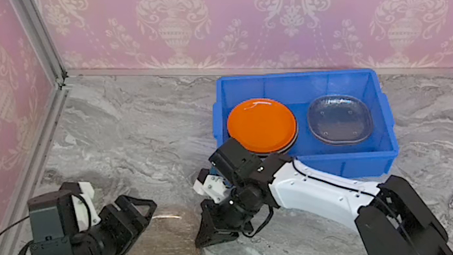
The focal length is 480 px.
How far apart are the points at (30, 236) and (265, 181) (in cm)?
53.0
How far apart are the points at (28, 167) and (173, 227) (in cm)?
40.8
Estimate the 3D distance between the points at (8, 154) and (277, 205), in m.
0.657
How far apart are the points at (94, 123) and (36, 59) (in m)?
0.230
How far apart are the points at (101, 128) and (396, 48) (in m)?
0.745
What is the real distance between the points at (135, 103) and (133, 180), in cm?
22.4
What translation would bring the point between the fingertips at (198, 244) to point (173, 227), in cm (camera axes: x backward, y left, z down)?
-3.5, 5.5, -2.5
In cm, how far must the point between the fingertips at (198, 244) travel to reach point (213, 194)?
11.7
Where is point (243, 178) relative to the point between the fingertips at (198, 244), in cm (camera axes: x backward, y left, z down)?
11.9, -9.3, -14.2
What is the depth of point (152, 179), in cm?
104.1
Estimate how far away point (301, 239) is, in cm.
94.7
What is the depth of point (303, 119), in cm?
109.8
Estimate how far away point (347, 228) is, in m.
0.966
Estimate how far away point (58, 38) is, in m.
1.198
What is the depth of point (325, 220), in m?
0.973
